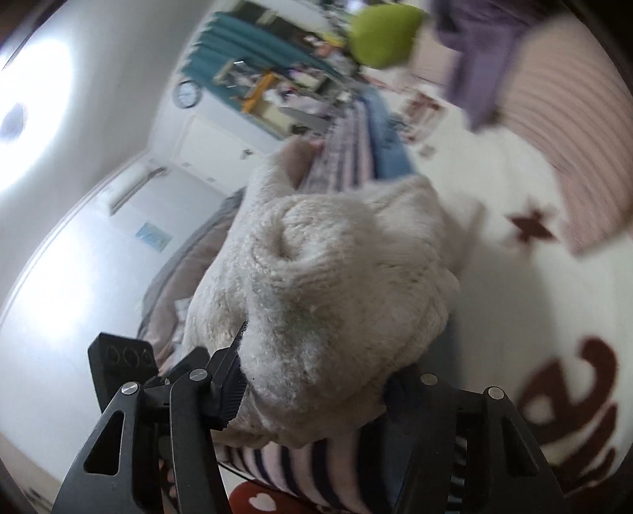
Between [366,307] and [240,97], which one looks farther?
[240,97]

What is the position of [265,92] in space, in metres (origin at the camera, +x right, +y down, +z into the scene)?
(-0.537, -2.028, 2.246)

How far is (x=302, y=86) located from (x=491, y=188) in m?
2.842

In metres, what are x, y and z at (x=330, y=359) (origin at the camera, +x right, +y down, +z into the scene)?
(0.006, 0.030, 0.075)

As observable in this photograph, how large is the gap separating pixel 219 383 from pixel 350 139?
0.833 metres

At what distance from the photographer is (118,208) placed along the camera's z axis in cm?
229.5

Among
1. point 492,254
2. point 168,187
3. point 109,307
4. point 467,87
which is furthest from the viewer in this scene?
point 168,187

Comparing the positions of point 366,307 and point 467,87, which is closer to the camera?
point 366,307

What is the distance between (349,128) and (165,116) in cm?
341.8

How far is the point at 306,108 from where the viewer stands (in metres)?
1.623

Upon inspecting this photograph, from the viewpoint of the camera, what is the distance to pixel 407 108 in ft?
1.524

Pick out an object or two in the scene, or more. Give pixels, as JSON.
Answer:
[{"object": "pink ribbed garment", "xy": [566, 131]}]

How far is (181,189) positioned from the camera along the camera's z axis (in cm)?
312.6

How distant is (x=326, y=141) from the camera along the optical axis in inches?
42.48

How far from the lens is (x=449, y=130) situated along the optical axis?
0.288 m

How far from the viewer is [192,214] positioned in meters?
3.046

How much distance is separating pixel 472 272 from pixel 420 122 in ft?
1.187

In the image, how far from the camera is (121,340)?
191mm
